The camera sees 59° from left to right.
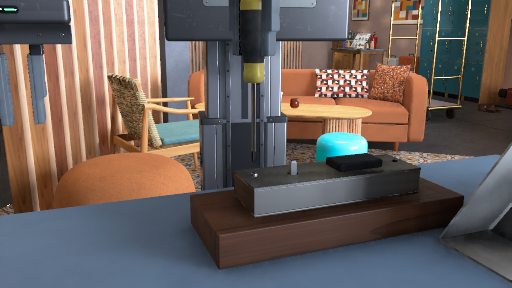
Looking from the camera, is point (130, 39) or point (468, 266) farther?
point (130, 39)

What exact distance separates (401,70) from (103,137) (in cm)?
278.9

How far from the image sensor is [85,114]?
323.6 centimetres

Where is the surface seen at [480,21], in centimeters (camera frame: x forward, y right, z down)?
(701.9, 346.6, -189.1)

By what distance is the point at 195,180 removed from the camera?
3.458 metres

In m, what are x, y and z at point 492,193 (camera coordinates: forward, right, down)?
(0.548, 0.285, 0.060)

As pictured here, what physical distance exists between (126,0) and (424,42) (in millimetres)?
5857

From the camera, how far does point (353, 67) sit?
8.768m

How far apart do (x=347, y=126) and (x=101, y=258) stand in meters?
3.390

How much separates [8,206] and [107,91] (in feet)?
3.615

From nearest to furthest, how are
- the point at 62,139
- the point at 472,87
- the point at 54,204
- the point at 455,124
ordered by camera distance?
the point at 54,204 < the point at 62,139 < the point at 455,124 < the point at 472,87

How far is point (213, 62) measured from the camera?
1.054 m

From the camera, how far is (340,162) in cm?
61.7

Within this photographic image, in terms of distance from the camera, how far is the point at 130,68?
429.3 centimetres

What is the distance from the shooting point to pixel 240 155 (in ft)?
3.653

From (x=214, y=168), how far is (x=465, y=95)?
7.268 metres

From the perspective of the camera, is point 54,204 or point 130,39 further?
point 130,39

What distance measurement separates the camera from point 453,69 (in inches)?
299.34

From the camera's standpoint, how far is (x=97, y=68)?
3458mm

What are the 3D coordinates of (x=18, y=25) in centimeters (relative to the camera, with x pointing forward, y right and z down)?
(45.1, -23.6, -11.8)

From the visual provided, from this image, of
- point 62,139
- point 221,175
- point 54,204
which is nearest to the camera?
point 221,175

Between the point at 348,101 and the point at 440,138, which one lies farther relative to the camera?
the point at 440,138

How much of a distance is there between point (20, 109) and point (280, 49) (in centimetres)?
171.7
